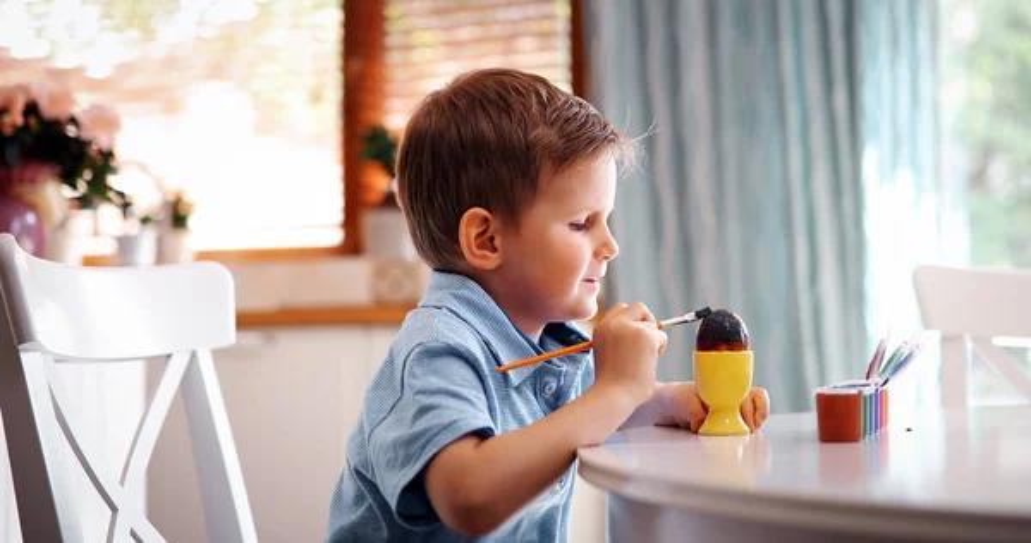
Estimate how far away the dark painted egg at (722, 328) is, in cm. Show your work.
Endpoints: (696, 337), (749, 337)
True size ≈ 4.5 cm
Size in pixels = 749 - 696 = 53 px
Focal length ≈ 1090 px
Depth = focal length * true size / size in pixels = 1090 * 4.5 / 53 = 92.5 cm
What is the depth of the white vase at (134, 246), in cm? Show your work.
Endpoints: (116, 245), (157, 245)
True size ≈ 9.8 cm
Size in pixels = 157 - 116 = 41 px
Depth = focal length * true size / size in pixels = 1090 * 9.8 / 41 = 260.5 cm
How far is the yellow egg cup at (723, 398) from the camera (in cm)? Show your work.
Endpoints: (723, 351), (723, 436)
True size ≈ 7.2 cm
Size in pixels = 436 - 351 = 85 px
Depth = focal length * true size / size in pixels = 1090 * 7.2 / 85 = 92.3 cm
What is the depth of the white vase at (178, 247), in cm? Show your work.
Endpoints: (170, 227), (170, 264)
True size ≈ 9.6 cm
Size in pixels = 264 - 227 = 37 px
Depth = focal length * true size / size in pixels = 1090 * 9.6 / 37 = 282.8 cm
